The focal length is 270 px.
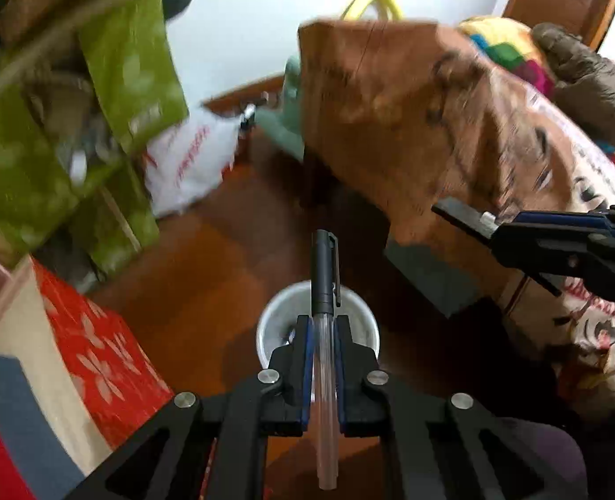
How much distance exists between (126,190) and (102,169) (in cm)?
16.4

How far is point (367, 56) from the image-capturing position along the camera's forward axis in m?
0.309

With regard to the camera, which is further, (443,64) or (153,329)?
(153,329)

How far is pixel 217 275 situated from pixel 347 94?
0.474 meters

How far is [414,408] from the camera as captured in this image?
0.062 metres

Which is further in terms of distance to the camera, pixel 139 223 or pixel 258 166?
pixel 258 166

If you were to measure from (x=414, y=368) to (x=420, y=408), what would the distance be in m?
0.567

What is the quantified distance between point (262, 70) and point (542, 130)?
0.992m

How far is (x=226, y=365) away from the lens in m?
0.519

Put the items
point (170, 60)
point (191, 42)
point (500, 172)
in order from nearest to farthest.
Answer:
point (500, 172) → point (170, 60) → point (191, 42)

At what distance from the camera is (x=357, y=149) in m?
0.389

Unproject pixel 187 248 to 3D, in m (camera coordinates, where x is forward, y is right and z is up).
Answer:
(0.642, -0.305, 0.005)

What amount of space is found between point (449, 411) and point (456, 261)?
33.8cm

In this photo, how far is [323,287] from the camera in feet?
0.429

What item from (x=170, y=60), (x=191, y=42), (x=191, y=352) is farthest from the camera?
(x=191, y=42)

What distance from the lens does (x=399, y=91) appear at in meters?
0.298

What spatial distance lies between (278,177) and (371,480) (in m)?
0.820

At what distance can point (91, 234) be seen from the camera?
1.497ft

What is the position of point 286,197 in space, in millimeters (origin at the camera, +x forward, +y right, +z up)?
(744, -58, 147)

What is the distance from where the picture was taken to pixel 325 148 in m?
0.447

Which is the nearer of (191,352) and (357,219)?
(191,352)

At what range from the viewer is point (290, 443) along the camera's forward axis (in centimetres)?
45.2

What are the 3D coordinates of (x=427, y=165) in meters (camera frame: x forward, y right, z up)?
(0.289, 0.141, 0.102)
